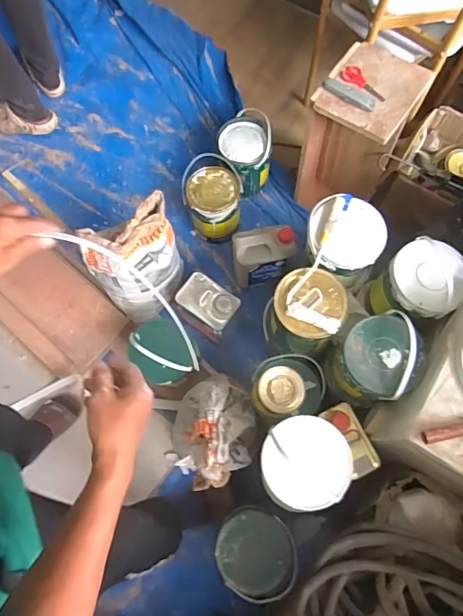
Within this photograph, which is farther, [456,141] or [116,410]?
[456,141]

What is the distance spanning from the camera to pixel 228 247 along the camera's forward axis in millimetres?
1557

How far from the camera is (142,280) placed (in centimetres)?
120.2

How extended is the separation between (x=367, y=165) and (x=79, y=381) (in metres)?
1.188

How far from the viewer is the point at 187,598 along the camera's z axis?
120.4 centimetres

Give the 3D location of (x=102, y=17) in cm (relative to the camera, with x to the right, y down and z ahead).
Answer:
(-60.6, -137.0, 202.7)

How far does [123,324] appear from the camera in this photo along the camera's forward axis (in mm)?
1489

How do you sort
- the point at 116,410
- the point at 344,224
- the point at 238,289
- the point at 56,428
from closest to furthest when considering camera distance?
the point at 116,410, the point at 344,224, the point at 56,428, the point at 238,289

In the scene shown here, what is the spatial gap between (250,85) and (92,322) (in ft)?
3.541

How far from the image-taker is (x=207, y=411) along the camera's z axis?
1.009 m

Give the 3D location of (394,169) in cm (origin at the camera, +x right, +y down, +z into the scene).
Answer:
(50.3, -42.8, 133.1)

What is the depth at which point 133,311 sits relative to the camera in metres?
1.429

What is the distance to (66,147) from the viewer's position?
1768 mm

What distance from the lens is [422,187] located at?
1.282 meters

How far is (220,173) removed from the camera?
4.554 feet

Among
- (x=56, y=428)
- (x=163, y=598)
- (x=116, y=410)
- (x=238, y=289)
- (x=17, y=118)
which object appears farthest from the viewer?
(x=17, y=118)

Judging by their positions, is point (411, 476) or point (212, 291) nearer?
point (411, 476)

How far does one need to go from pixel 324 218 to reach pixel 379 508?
70.9cm

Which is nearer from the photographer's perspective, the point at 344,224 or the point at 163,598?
the point at 344,224

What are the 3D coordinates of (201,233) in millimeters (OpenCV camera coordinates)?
(-109, -274, 1581)

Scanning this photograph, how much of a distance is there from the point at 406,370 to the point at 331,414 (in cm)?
28.1

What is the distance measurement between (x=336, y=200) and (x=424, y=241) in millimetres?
223

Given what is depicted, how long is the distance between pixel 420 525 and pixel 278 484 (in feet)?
1.328
